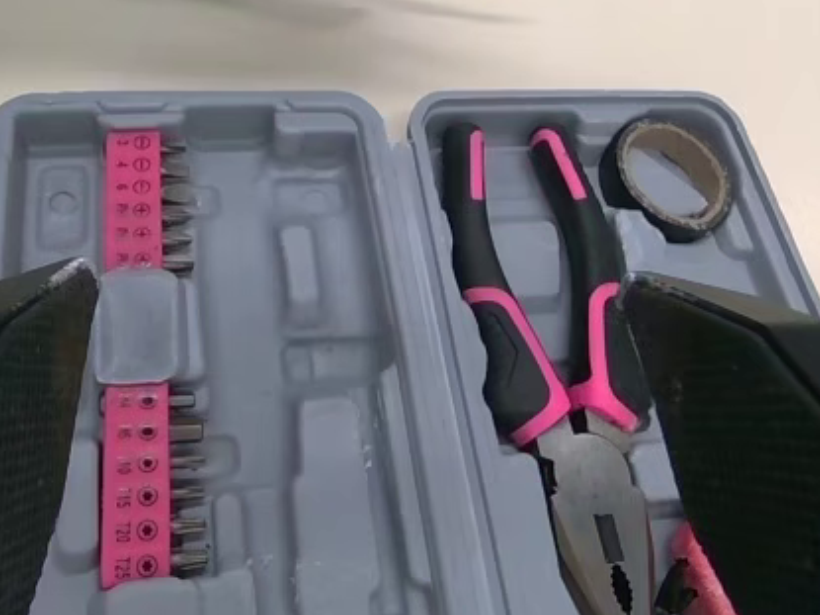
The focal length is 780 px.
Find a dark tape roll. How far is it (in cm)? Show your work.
Location: (653, 135)
Opposite edges: (611, 144), (726, 214)
Span in pixels = √((726 - 611)² + (214 - 144)²) = 135 px
Real span ≈ 4.2 cm
Distance from the camera = focal length · real span / span in pixels = 780 · 4.2 / 135 = 24.3 cm
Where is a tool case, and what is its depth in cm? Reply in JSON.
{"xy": [380, 570], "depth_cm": 18.7}
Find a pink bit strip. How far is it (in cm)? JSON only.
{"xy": [552, 139], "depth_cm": 24.8}
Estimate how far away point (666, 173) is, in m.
0.258
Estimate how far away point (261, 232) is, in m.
0.231
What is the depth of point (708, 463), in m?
0.082
